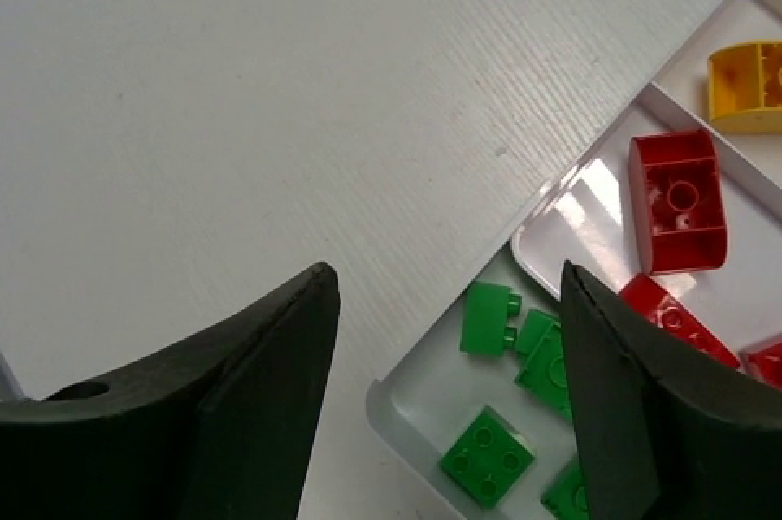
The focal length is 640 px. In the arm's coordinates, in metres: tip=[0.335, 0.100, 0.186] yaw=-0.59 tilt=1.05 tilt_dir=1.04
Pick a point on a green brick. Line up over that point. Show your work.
Green brick: pixel (491, 304)
Spot straight below the gripper: (492, 295)
Error right in the picture ~ -0.001 m
Error up in the picture ~ -0.004 m
Picture right, in the arm's axes = (cos(yaw), sin(yaw)) = (cos(-0.59), sin(-0.59)) = (0.831, -0.556)
Picture up, in the arm's axes = (-sin(yaw), cos(yaw)) = (0.556, 0.831)
Move = error right * picture right + error up * picture up = -0.001 * (0.831, -0.556) + (-0.004) * (0.556, 0.831) = (-0.003, -0.003) m
Goal = tip + move = (0.335, 0.100) + (-0.003, -0.003) = (0.332, 0.097) m
Distance to move = sqrt((-0.003)**2 + (-0.003)**2) = 0.004 m
Lined up to begin with (within 0.02 m)? 0.004 < 0.02, so yes
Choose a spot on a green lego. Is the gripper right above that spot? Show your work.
Green lego: pixel (491, 454)
Spot straight below the gripper: (492, 295)
Error right in the picture ~ -0.001 m
Error up in the picture ~ -0.072 m
Picture right, in the arm's axes = (cos(yaw), sin(yaw)) = (cos(-0.59), sin(-0.59)) = (0.831, -0.556)
Picture up, in the arm's axes = (-sin(yaw), cos(yaw)) = (0.556, 0.831)
Move = error right * picture right + error up * picture up = -0.001 * (0.831, -0.556) + (-0.072) * (0.556, 0.831) = (-0.041, -0.059) m
Goal = tip + move = (0.335, 0.100) + (-0.041, -0.059) = (0.294, 0.041) m
Distance to move = sqrt((-0.041)**2 + (-0.059)**2) = 0.072 m
Lined up (within 0.02 m)? 0.072 >= 0.02, so no
